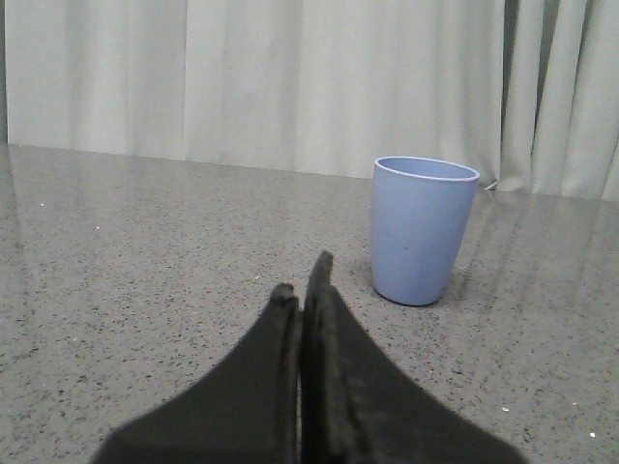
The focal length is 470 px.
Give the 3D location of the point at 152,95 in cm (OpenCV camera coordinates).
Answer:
(-25.0, -18.2, 75.3)

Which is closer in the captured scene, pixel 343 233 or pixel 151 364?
pixel 151 364

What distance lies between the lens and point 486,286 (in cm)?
42.0

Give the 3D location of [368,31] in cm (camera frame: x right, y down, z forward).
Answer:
(8.8, -27.0, 71.8)

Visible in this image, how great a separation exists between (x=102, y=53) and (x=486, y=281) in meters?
0.64

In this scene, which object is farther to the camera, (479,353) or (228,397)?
(479,353)

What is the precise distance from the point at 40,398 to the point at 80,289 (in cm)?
12.1

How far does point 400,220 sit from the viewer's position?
0.35m

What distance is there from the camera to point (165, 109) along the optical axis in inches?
29.97

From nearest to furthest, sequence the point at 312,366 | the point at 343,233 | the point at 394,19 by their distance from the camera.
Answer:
the point at 312,366, the point at 343,233, the point at 394,19

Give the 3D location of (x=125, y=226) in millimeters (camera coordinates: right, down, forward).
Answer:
(-187, 16, 481)

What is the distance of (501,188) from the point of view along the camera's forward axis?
0.80m

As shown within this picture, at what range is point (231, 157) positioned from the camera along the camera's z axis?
78.9 centimetres

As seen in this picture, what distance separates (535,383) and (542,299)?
13.4 centimetres

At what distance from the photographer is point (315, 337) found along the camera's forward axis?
0.10 m

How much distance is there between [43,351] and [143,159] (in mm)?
532

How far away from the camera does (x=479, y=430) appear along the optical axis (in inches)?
2.55

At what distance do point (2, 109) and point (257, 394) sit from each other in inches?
34.43

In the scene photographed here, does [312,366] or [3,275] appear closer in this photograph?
[312,366]

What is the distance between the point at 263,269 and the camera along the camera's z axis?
0.41m

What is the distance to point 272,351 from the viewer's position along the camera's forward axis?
0.09m

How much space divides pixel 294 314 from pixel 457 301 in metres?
0.31

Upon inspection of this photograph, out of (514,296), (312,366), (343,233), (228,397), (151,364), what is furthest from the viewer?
(343,233)
